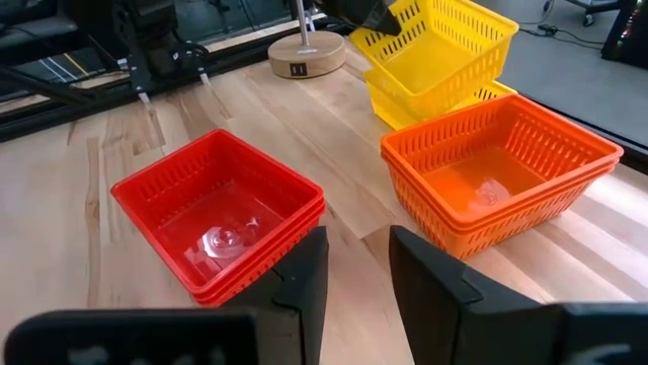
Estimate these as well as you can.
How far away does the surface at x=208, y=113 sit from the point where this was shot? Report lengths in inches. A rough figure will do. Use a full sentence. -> From the viewpoint of this photo, the surface at x=208, y=113 is 20 inches away.
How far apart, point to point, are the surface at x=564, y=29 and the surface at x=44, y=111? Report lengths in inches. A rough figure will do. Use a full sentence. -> distance from the surface at x=564, y=29 to the surface at x=44, y=111 is roughly 143 inches
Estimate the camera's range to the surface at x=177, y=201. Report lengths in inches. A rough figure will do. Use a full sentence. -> From the viewpoint of this photo, the surface at x=177, y=201 is 13 inches away.
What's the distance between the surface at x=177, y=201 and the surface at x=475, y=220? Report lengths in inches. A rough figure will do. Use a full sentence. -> In the real scene, the surface at x=177, y=201 and the surface at x=475, y=220 are separated by 10 inches, point to point.
